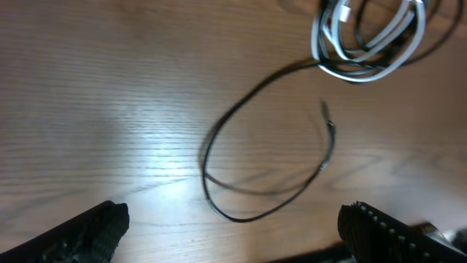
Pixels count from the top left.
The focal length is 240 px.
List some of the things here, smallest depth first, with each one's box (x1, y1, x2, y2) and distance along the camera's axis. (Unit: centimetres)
- white cable: [311, 0, 426, 83], 26.6 cm
- black cable: [200, 0, 463, 223], 28.0 cm

